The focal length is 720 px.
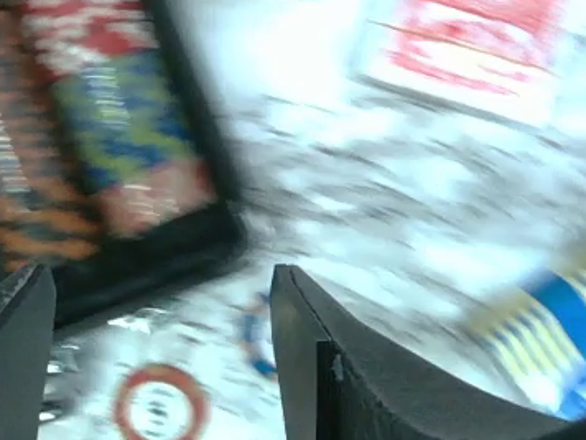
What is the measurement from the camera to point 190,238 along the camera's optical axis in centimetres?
25.7

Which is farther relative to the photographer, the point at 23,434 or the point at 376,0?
the point at 376,0

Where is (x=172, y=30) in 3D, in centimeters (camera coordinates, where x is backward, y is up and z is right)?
(-24.8, 6.7, -4.3)

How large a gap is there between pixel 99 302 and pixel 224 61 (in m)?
0.107

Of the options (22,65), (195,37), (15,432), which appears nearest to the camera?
(15,432)

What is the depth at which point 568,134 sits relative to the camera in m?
0.293

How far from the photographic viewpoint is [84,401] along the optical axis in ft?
0.981

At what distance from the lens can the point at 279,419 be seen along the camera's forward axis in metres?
0.303

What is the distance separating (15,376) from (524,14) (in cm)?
22.7

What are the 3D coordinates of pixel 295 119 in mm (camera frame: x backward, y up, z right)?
(-289, 40, 0)

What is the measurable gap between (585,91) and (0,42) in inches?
8.72

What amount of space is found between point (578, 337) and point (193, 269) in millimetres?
143

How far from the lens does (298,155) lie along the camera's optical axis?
0.290m

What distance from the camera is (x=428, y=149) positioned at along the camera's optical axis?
11.49 inches

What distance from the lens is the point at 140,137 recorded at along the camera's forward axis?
0.241 m

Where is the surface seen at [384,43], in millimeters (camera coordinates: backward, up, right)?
(-269, 65, 33)

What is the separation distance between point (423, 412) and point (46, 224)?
0.196 m

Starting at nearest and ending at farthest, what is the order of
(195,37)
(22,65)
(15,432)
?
1. (15,432)
2. (22,65)
3. (195,37)

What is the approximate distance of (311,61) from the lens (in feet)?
0.939

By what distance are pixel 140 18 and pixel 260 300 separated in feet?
0.401

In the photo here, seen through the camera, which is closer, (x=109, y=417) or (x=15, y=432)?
(x=15, y=432)

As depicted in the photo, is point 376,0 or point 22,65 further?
point 376,0

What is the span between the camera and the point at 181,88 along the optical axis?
25.1 centimetres
